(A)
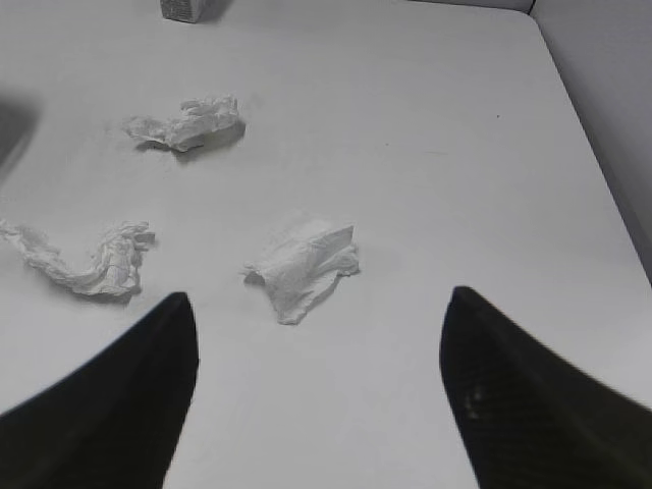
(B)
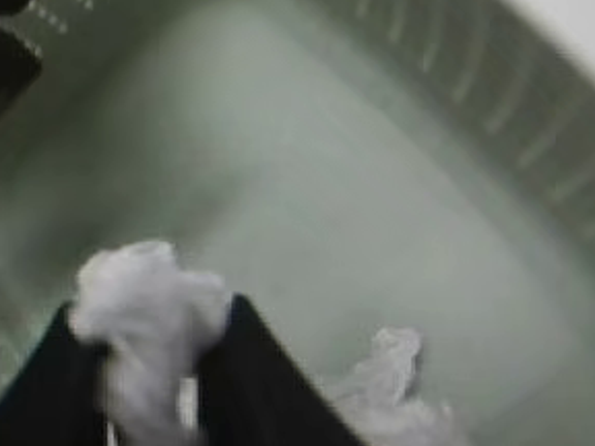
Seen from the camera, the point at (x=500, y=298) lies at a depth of 0.270 meters.
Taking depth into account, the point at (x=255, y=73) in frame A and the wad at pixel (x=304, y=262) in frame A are 0.266 meters apart.
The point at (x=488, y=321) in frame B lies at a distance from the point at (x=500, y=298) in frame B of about 0.007 meters.
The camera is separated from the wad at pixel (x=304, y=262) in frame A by 0.362 meters.
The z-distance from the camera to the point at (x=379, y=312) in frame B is 0.274 meters.
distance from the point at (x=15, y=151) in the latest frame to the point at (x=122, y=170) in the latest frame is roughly 0.034 meters
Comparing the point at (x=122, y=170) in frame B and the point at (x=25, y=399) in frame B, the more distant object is the point at (x=122, y=170) in frame B.
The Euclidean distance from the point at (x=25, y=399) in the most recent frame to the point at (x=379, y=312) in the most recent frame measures 0.187 meters.
